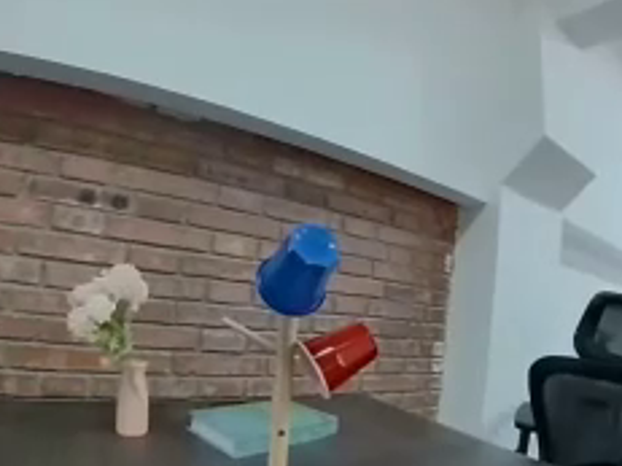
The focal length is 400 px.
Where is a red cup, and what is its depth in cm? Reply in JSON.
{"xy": [343, 354], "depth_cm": 44.1}
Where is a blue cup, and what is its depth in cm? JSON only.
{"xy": [294, 276], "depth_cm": 36.5}
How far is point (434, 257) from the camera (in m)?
1.389
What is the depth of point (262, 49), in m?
0.855
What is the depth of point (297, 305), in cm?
39.3
